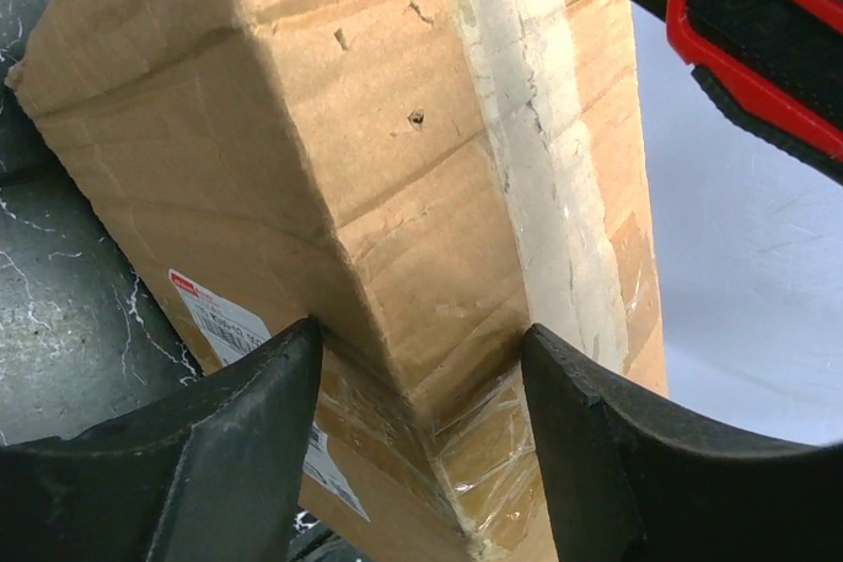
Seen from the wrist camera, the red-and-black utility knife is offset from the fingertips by 0.07 m to the right.
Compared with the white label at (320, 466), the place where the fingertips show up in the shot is higher.
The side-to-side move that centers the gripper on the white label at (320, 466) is 0.04 m to the left.
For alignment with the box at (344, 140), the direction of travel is left.
